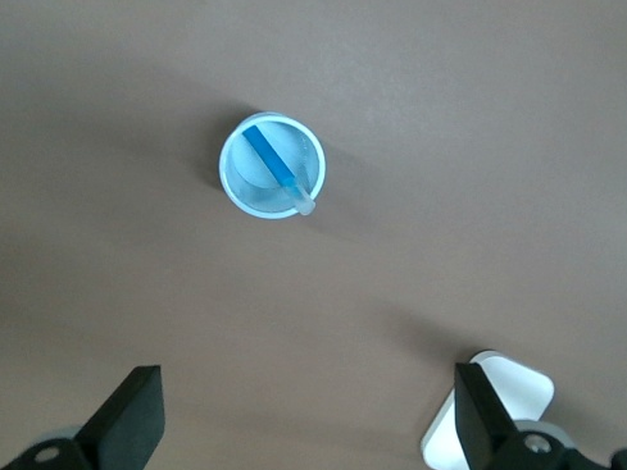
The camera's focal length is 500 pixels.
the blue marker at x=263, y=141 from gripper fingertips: 0.337 metres.
